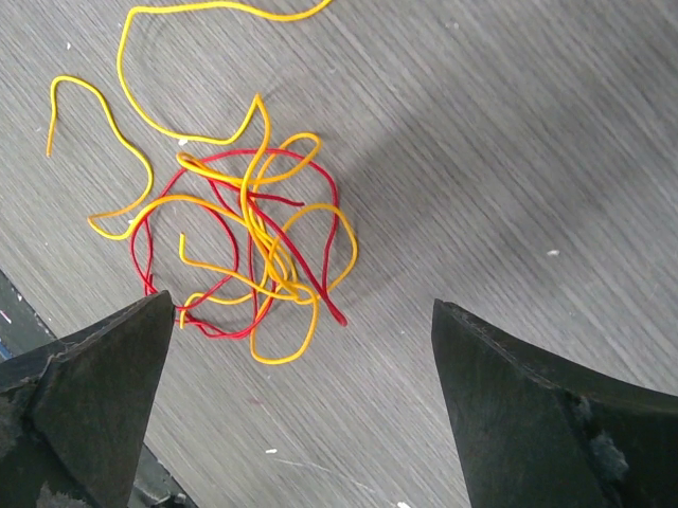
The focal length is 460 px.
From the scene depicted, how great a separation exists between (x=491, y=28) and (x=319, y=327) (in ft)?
0.492

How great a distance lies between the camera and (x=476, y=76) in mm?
172

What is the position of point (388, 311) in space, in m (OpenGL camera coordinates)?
(0.023, -0.027, -0.217)

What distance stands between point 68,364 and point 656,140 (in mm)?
187

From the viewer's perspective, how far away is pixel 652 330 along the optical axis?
7.15 inches

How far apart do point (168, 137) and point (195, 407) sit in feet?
0.553

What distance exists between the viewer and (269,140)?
20.7cm

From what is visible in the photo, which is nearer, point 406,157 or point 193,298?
point 406,157

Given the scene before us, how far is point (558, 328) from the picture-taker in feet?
0.634

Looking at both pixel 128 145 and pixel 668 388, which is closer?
pixel 668 388

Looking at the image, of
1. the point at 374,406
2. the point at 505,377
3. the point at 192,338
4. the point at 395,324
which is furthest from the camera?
the point at 192,338

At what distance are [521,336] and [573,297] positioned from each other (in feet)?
0.086

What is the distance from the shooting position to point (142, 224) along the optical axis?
0.251 meters

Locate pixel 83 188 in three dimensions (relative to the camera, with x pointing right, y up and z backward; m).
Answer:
(-0.149, 0.038, -0.256)

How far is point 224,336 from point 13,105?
0.184 m

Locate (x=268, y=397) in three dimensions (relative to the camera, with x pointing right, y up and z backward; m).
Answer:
(-0.041, -0.083, -0.261)

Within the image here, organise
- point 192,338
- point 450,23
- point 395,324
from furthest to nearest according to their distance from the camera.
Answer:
point 192,338 > point 395,324 > point 450,23

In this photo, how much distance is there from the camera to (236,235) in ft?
0.757

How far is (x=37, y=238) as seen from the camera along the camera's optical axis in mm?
284

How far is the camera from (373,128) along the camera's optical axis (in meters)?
0.190

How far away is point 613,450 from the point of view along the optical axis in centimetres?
6.4

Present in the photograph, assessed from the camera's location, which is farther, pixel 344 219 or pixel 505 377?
pixel 344 219

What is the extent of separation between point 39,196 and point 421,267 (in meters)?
0.234
